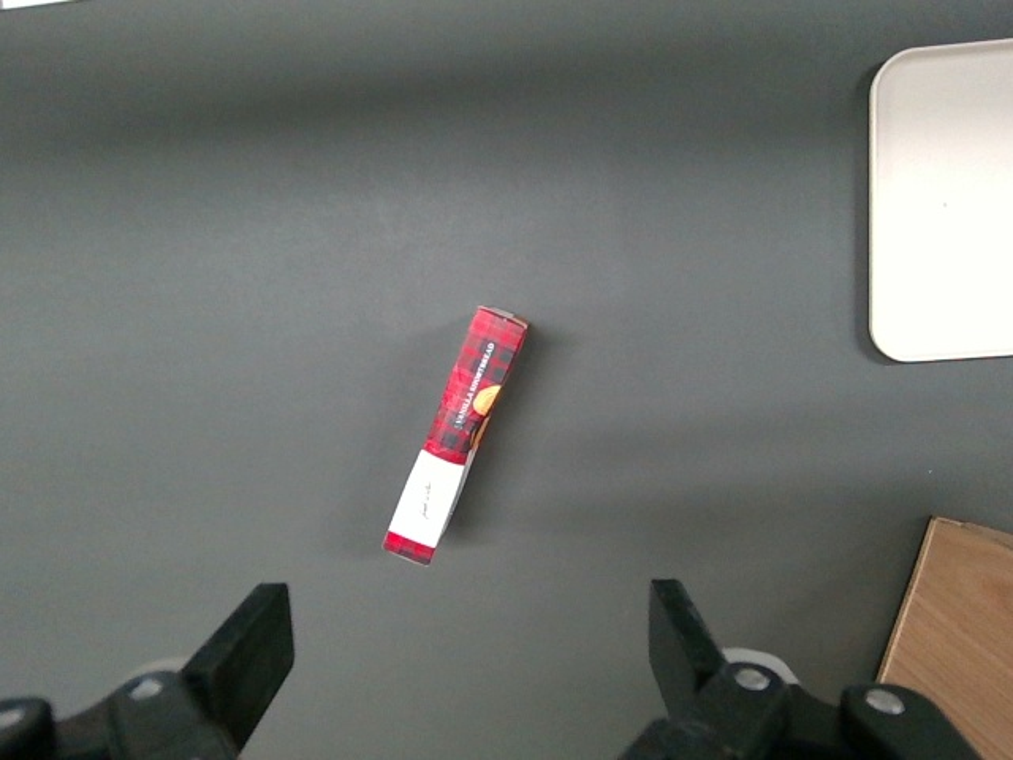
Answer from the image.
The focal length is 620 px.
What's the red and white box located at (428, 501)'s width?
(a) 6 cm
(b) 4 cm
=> (b)
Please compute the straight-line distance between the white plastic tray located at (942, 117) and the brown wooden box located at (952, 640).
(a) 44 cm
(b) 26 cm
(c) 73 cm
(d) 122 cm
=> (a)
